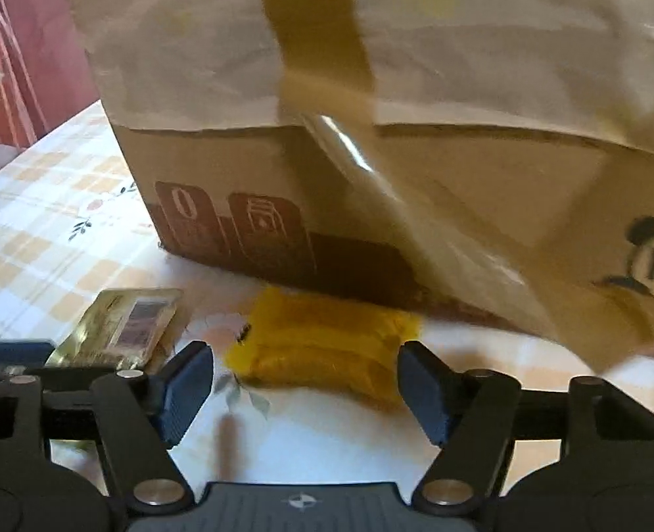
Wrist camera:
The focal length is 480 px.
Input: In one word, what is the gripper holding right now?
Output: Nothing
Input: Given the cardboard box at (476, 199) and the gold packet at (131, 329), return the one farther from the camera.
Output: gold packet
Input: From the camera, how far is point (616, 77), in metres? Just the number.
Output: 0.098
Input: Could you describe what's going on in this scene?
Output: A black two-fingered gripper is open over a table with a pale, checked cloth that has a floral pattern. A yellow wrapped packet lies between its fingers, with a shiny gold packet to the left. Behind them is a large taped cardboard box, and some reddish fabric shows in the top left corner.
Input: Which sits further from the lens, point (584, 145) or point (186, 155)?
Output: point (186, 155)
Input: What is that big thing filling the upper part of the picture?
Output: It's a brown cardboard box with shiny tape on it.
